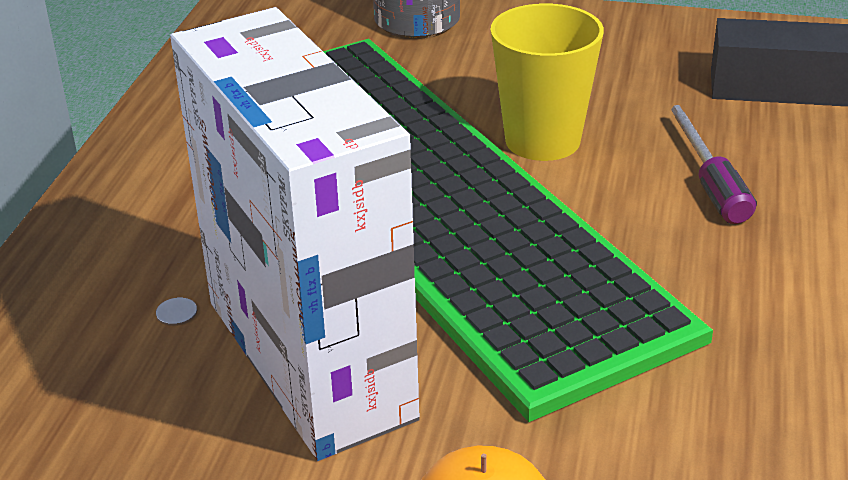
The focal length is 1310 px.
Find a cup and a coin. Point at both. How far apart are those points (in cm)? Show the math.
Cup: at (545, 80), depth ≈ 89.7 cm
Coin: at (176, 311), depth ≈ 81.3 cm
Difference across the image ≈ 28.3 cm
Depth difference = 89.7 − 81.3 = 8.4 cm
Total distance = √(difference across the image² + depth difference²) = √(28.3² + 8.4²) = 29.5 cm
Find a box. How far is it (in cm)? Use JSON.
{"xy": [303, 225], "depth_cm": 61.8}
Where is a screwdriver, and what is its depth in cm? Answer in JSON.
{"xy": [719, 178], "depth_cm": 88.0}
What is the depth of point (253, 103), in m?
0.647
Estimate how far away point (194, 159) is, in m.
0.746
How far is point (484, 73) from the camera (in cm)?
105.2
